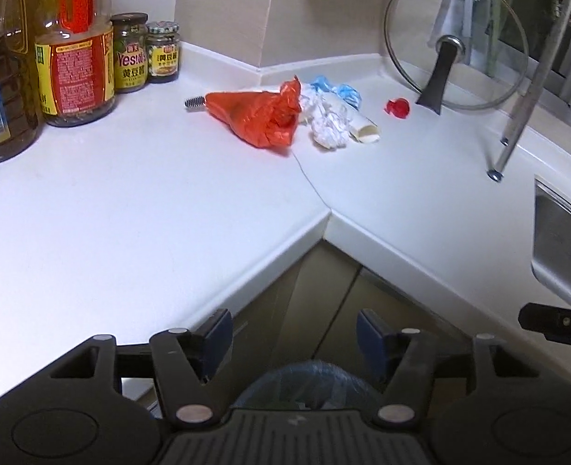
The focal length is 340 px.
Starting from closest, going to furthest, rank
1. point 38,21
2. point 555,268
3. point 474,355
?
point 474,355, point 38,21, point 555,268

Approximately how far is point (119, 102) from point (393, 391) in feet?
1.732

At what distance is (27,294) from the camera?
0.213m

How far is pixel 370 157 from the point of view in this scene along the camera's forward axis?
0.447 m

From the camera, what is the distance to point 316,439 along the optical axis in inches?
2.09

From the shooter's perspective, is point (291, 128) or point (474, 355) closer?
point (474, 355)

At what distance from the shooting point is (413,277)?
1.041ft

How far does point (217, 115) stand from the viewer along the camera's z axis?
0.434 meters

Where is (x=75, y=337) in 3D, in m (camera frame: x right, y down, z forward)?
(-0.148, 0.074, 0.201)

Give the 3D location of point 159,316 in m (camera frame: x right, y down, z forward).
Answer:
(-0.090, 0.060, 0.229)

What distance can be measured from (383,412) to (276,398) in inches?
18.17

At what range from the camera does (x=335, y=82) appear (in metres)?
0.636

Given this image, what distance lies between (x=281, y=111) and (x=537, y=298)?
36.2 centimetres

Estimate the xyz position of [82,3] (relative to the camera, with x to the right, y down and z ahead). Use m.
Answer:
(-0.241, -0.267, 0.286)

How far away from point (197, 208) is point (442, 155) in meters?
0.403

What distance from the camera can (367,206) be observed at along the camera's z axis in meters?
0.366

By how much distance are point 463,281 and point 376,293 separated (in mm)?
112

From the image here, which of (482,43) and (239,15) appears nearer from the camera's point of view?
(239,15)

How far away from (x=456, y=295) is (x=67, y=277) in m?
0.342

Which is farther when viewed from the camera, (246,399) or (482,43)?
(482,43)

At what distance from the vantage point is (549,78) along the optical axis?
2.075ft

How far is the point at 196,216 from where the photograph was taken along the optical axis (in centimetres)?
30.8

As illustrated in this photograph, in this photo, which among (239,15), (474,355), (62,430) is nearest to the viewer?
(62,430)
